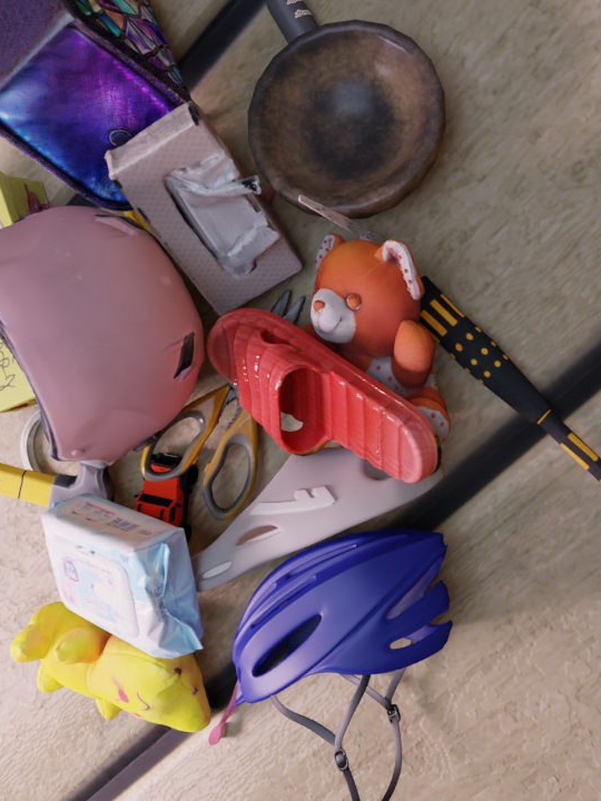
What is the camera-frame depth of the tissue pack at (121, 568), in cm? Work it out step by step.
Opposite edges: (42, 514), (202, 647)
Real size parallel to the image plane ≈ 19.0 cm
Apparent size = √((202 - 42)² + (647 - 514)²) = 208 px
Focal length ≈ 1020 px
Depth = focal length · real size / apparent size = 1020 · 19.0 / 208 = 93.2 cm
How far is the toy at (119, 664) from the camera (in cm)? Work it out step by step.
Opposite edges: (14, 637), (211, 715)
Real size parallel to the image plane ≈ 20.7 cm
Apparent size = √((211 - 14)² + (715 - 637)²) = 212 px
Depth = focal length · real size / apparent size = 1020 · 20.7 / 212 = 99.6 cm
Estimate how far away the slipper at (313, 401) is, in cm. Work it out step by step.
Opposite edges: (208, 331), (424, 479)
Real size parallel to the image plane ≈ 21.4 cm
Apparent size = √((424 - 208)² + (479 - 331)²) = 262 px
Depth = focal length · real size / apparent size = 1020 · 21.4 / 262 = 83.3 cm
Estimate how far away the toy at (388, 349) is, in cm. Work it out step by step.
Opposite edges: (399, 241), (439, 439)
Real size parallel to the image plane ≈ 16.7 cm
Apparent size = √((439 - 399)² + (439 - 241)²) = 202 px
Depth = focal length · real size / apparent size = 1020 · 16.7 / 202 = 84.3 cm
